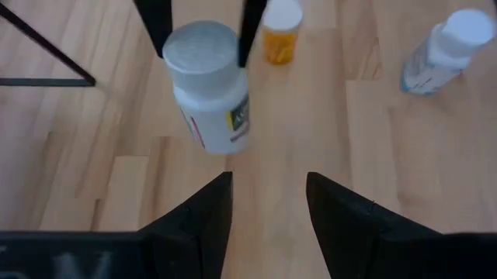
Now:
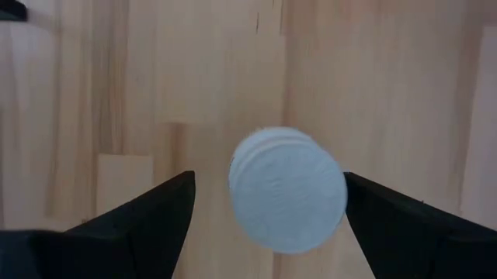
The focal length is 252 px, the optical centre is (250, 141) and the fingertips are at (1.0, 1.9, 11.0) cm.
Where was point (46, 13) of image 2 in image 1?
[105, 82]
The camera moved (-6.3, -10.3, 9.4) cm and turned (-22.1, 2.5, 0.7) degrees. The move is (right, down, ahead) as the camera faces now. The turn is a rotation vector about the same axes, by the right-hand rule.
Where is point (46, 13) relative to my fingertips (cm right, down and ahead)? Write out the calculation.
Match in image 1: (105, 82)
Lens distortion: small
With the camera's turn undone = (105, 82) rotated by (22.1, -2.5, -0.7) degrees = (58, -39)
Parallax in y = -39 - 13 = -52 px
Pixels from centre = -39 - 141 = -180 px
Depth = (focal length × move down - pixels from centre × move ahead) / parallax = (252 × (-10.3) - (-180) × 9.4) / (-52) = (-2595.6 - (-1692)) / (-52) = -903.6 / (-52) = 17.4 cm
Right of the camera ≈ -14.2 cm
Down from the camera ≈ -8.9 cm
From the fingertips = (right, down, depth) - fingertips = (-14.2, -8.9, 17.4) - (1.0, 1.9, 11.0) = (-15.2, -10.8, 6.4) cm
Between the fingers? no
